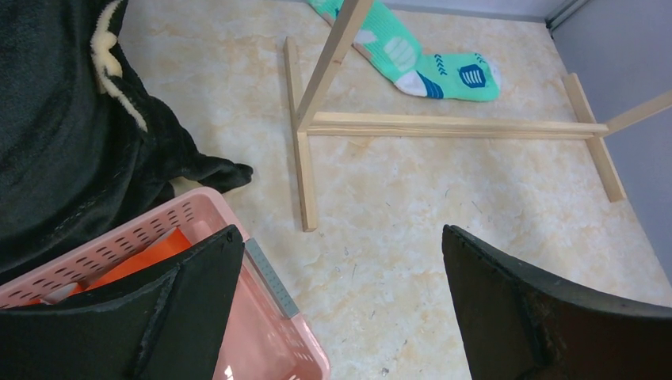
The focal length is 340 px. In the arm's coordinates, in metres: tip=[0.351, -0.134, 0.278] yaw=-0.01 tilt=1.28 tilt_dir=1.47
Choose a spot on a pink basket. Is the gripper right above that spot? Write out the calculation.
Pink basket: pixel (272, 350)
Spot straight below the gripper: (280, 285)
Gap right in the image ≈ 0.007 m (measured in the arm's xy plane; from this camera angle, the point appears left of the landing spot)
Gap up in the image ≈ -0.057 m
Image right, in the arm's axes = (cos(yaw), sin(yaw)) = (cos(-0.01), sin(-0.01)) = (1.000, -0.010)
Image up, in the arm's axes = (-sin(yaw), cos(yaw)) = (0.010, 1.000)
Move = gap right × image right + gap up × image up = 0.007 × (1.000, -0.010) + (-0.057) × (0.010, 1.000) = (0.006, -0.057) m
New position = tip + move = (0.351, -0.134) + (0.006, -0.057) = (0.357, -0.191) m
Distance to move = √(0.006² + (-0.057)²) = 0.057 m
Lined up (within 0.02 m)? 0.057 ≥ 0.02, so no
